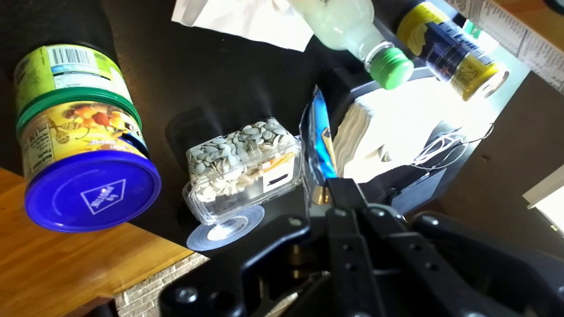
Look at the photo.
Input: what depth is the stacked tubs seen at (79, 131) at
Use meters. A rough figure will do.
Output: About 0.22 m.
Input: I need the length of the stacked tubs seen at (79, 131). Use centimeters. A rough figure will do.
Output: About 15 cm.
